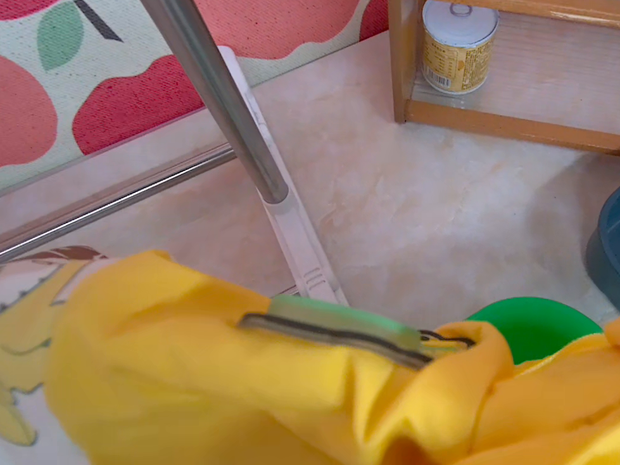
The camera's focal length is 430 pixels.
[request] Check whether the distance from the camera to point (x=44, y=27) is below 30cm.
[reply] no
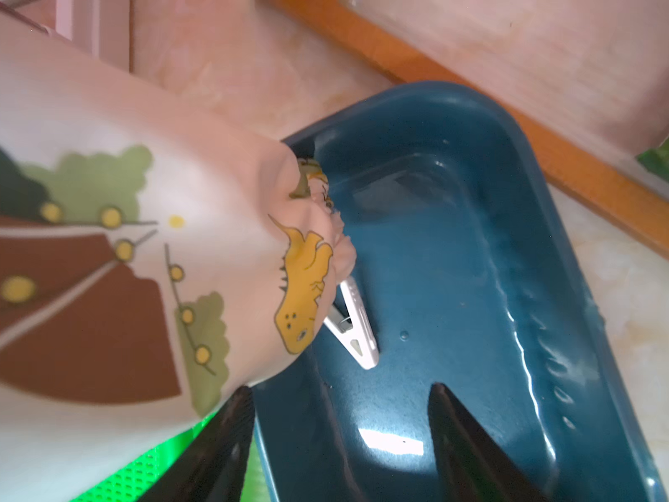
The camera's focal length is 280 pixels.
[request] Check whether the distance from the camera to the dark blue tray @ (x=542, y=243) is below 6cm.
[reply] no
